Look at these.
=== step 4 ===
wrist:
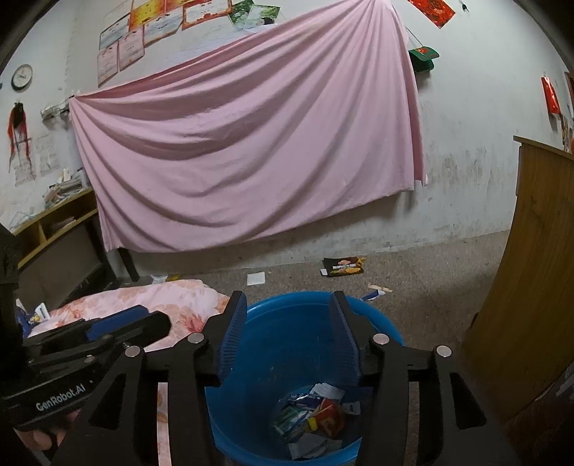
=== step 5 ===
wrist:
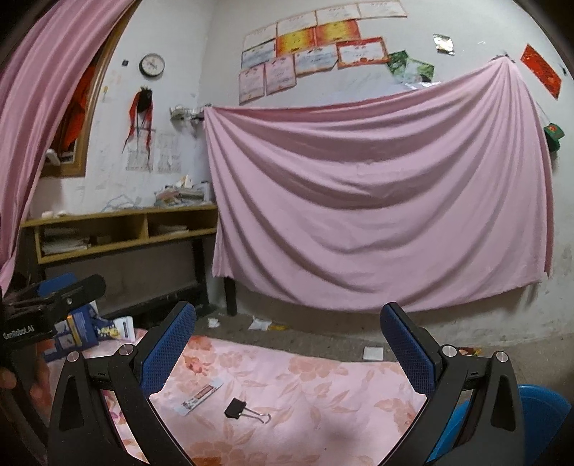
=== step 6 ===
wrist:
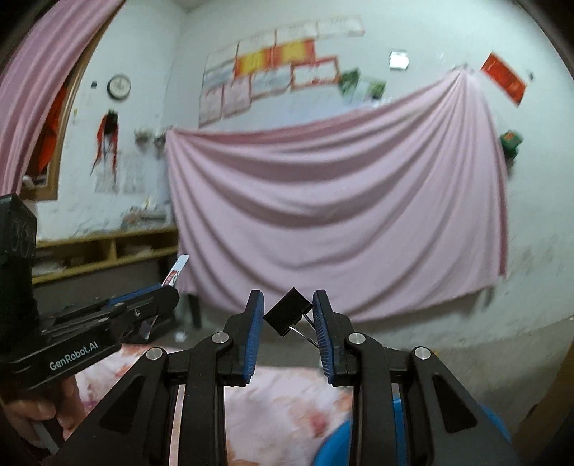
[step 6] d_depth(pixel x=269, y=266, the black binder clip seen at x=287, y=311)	0.93 meters
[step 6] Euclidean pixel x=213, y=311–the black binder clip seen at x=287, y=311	1.37 meters
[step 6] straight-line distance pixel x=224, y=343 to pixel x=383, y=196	0.96 meters
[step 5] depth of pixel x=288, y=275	1.04 meters
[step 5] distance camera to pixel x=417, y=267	0.79 meters
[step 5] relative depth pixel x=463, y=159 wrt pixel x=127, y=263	-0.38 meters
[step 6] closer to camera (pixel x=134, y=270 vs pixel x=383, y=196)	pixel x=383, y=196
